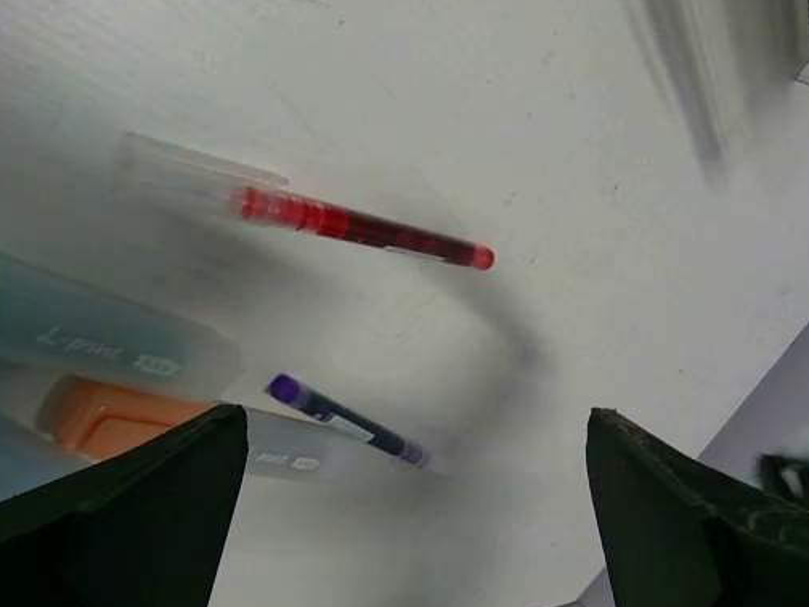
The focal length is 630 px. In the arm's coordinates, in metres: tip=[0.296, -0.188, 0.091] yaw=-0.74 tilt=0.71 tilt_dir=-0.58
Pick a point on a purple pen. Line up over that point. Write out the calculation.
Purple pen: at (344, 421)
Where the gripper would land: (255, 268)
Offset right in the image: about 0.017 m
Offset up in the image: about -0.081 m
Image right, in the arm's axes = (cos(yaw), sin(yaw)) = (cos(-0.74), sin(-0.74)) = (0.738, -0.674)
Image up, in the arm's axes = (-sin(yaw), cos(yaw)) = (0.674, 0.738)
Move = offset right * image right + offset up * image up = 0.017 * (0.738, -0.674) + (-0.081) * (0.674, 0.738) = (-0.042, -0.071) m
New position = tip + move = (0.296, -0.188) + (-0.042, -0.071) = (0.254, -0.259) m
Distance to move = sqrt((-0.042)^2 + (-0.071)^2) = 0.082 m
Lined up to begin with (within 0.02 m)? 0.082 >= 0.02, so no
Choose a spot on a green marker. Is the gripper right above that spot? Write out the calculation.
Green marker: at (47, 325)
Where the gripper would land: (255, 268)
Offset right in the image: about -0.057 m
Offset up in the image: about 0.018 m, ignoring height (the point only appears below the landing spot because of the viewpoint)
Image right, in the arm's axes = (cos(yaw), sin(yaw)) = (cos(-0.74), sin(-0.74)) = (0.738, -0.674)
Image up, in the arm's axes = (-sin(yaw), cos(yaw)) = (0.674, 0.738)
Move = offset right * image right + offset up * image up = -0.057 * (0.738, -0.674) + 0.018 * (0.674, 0.738) = (-0.030, 0.052) m
New position = tip + move = (0.296, -0.188) + (-0.030, 0.052) = (0.266, -0.136) m
Distance to move = sqrt((-0.030)^2 + 0.052^2) = 0.060 m
Lined up (within 0.02 m)? 0.060 >= 0.02, so no
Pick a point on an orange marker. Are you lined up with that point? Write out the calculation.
Orange marker: at (111, 408)
Where the gripper would land: (255, 268)
Offset right in the image: about -0.054 m
Offset up in the image: about -0.015 m
Image right, in the arm's axes = (cos(yaw), sin(yaw)) = (cos(-0.74), sin(-0.74)) = (0.738, -0.674)
Image up, in the arm's axes = (-sin(yaw), cos(yaw)) = (0.674, 0.738)
Move = offset right * image right + offset up * image up = -0.054 * (0.738, -0.674) + (-0.015) * (0.674, 0.738) = (-0.050, 0.025) m
New position = tip + move = (0.296, -0.188) + (-0.050, 0.025) = (0.246, -0.163) m
Distance to move = sqrt((-0.050)^2 + 0.025^2) = 0.056 m
Lined up (within 0.02 m)? 0.056 >= 0.02, so no
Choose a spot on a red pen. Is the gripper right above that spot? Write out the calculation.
Red pen: at (360, 232)
Where the gripper would land: (255, 268)
Offset right in the image: about 0.033 m
Offset up in the image: about 0.003 m
Image right, in the arm's axes = (cos(yaw), sin(yaw)) = (cos(-0.74), sin(-0.74)) = (0.738, -0.674)
Image up, in the arm's axes = (-sin(yaw), cos(yaw)) = (0.674, 0.738)
Move = offset right * image right + offset up * image up = 0.033 * (0.738, -0.674) + 0.003 * (0.674, 0.738) = (0.026, -0.020) m
New position = tip + move = (0.296, -0.188) + (0.026, -0.020) = (0.322, -0.208) m
Distance to move = sqrt(0.026^2 + (-0.020)^2) = 0.033 m
Lined up (within 0.02 m)? 0.033 >= 0.02, so no
